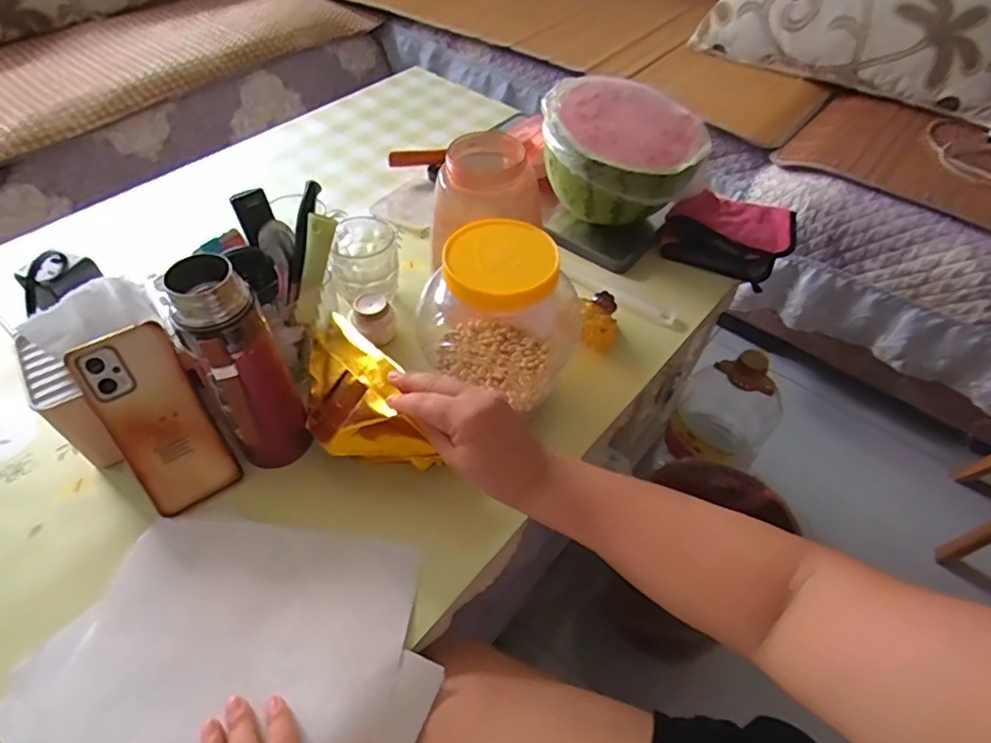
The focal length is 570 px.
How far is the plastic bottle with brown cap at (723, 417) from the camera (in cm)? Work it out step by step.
Opposite edges: (744, 350), (744, 471)
Physical span across the view ≈ 20.1 cm
Span in pixels = 471 - 350 = 121 px
Distance from the camera = focal length · physical span / span in pixels = 570 · 20.1 / 121 = 94.7 cm
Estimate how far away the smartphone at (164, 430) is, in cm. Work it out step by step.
Opposite edges: (102, 336), (197, 503)
Physical span across the view ≈ 16.8 cm
Span in pixels = √((197 - 102)² + (503 - 336)²) = 192 px
Distance from the camera = focal length · physical span / span in pixels = 570 · 16.8 / 192 = 49.9 cm
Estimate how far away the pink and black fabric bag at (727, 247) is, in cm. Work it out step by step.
Opposite edges: (669, 210), (789, 254)
Physical span across the view ≈ 17.0 cm
Span in pixels = √((789 - 669)² + (254 - 210)²) = 128 px
Distance from the camera = focal length · physical span / span in pixels = 570 · 17.0 / 128 = 75.7 cm
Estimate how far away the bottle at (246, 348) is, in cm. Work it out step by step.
Opposite edges: (185, 257), (288, 465)
Physical span across the view ≈ 19.4 cm
Span in pixels = √((288 - 185)² + (465 - 257)²) = 232 px
Distance from the camera = focal length · physical span / span in pixels = 570 · 19.4 / 232 = 47.7 cm
